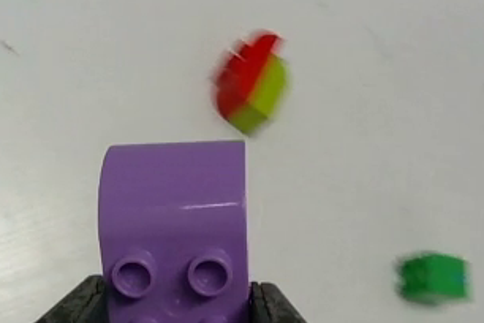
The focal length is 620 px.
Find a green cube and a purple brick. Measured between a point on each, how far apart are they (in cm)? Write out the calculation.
Green cube: pixel (432, 277), depth ≈ 45.3 cm
Purple brick: pixel (173, 227), depth ≈ 13.0 cm
Difference in the image plane ≈ 17.7 cm
Depth difference = 45.3 − 13.0 = 32.3 cm
Distance = √(difference in the image plane² + depth difference²) = √(17.7² + 32.3²) = 36.8 cm
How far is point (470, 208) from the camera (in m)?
0.532
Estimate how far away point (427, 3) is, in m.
0.571
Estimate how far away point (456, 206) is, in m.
0.524
